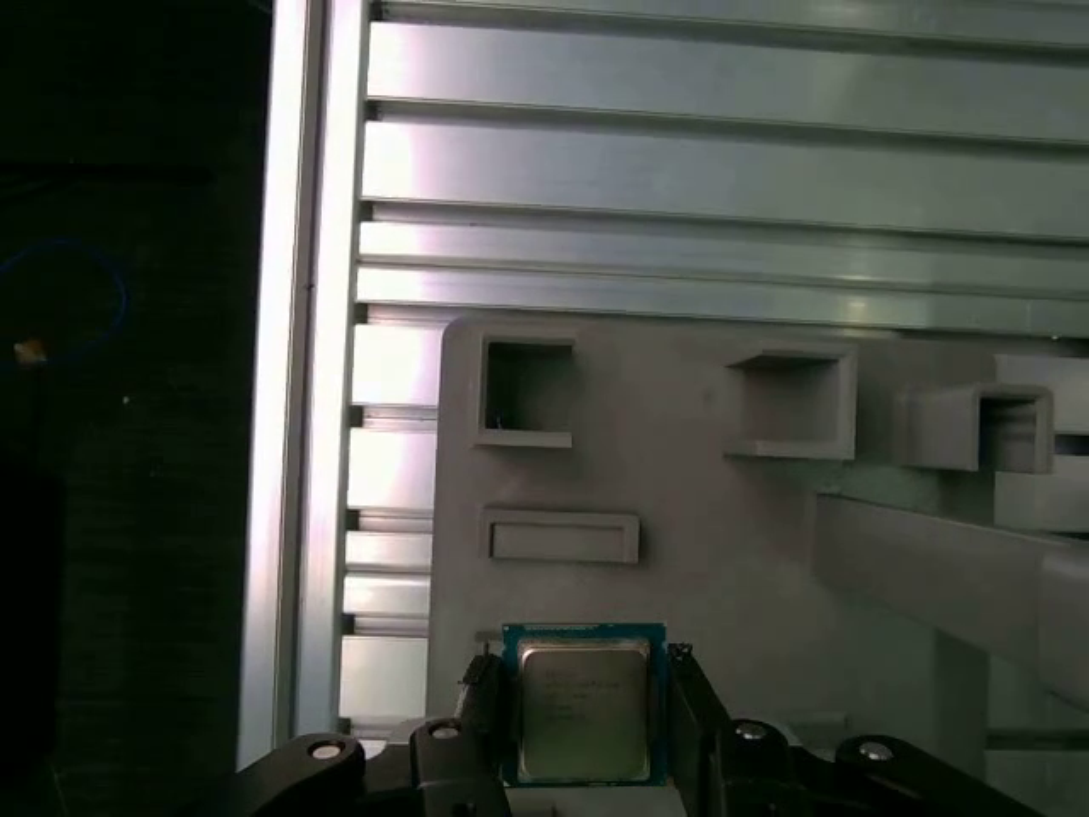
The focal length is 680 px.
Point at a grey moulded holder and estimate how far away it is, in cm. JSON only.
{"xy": [523, 399], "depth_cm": 25.5}
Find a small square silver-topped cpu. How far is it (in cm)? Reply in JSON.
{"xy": [584, 688], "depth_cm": 14.7}
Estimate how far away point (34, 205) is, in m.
1.09
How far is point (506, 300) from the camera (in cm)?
26.2
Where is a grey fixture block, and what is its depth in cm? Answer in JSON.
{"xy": [992, 426], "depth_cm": 24.2}
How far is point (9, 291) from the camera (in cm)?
108.5
